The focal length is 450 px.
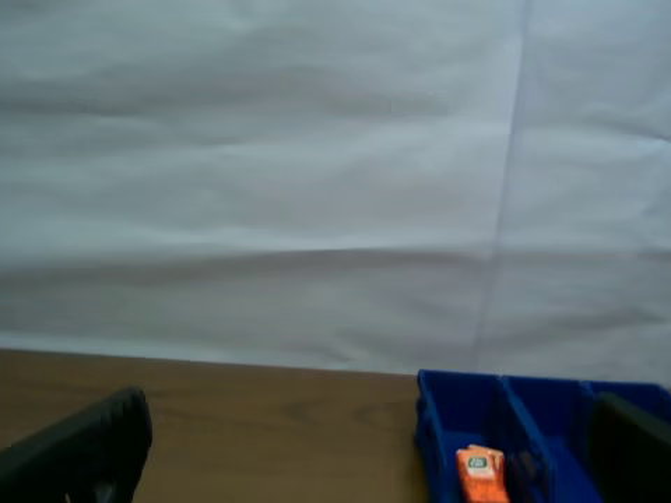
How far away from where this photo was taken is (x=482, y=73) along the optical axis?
55.6 centimetres

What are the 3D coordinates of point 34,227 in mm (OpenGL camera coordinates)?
(-396, 32, -615)

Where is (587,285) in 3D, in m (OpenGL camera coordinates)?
(0.357, -0.049, -0.620)

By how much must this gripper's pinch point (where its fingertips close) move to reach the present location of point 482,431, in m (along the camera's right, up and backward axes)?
(0.170, -0.177, -0.430)

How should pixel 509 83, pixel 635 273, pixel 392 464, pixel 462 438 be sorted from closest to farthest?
pixel 392 464 < pixel 462 438 < pixel 509 83 < pixel 635 273

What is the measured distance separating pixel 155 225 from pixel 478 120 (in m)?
0.443

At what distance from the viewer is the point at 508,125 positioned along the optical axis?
1.868ft

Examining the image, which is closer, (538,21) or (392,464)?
(392,464)

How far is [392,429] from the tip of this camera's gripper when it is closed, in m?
0.483

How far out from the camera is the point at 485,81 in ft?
1.832

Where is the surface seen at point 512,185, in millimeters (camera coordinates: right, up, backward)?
(234, 87, -586)

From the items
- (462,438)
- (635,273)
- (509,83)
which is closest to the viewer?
(462,438)

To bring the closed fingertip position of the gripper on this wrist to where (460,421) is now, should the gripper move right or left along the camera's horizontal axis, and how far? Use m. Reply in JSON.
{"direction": "right", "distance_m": 0.144}

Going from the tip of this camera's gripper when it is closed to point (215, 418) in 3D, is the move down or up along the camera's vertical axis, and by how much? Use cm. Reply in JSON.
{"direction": "down", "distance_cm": 16.1}

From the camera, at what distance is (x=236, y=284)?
24.90 inches

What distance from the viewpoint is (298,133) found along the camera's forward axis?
0.580 metres

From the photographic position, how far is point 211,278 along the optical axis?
24.83 inches

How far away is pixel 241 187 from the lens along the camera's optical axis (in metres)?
0.598

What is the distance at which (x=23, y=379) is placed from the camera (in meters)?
0.588

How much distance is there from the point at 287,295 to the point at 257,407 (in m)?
0.152

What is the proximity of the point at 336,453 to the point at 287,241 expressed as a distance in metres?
0.272

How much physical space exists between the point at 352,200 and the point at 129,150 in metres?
0.292

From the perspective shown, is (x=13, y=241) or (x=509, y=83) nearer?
(x=509, y=83)

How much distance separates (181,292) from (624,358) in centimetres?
65.4

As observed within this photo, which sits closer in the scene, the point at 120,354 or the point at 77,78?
the point at 77,78

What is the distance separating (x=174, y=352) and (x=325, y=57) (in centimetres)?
45.4

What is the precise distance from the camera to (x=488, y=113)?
22.32 inches
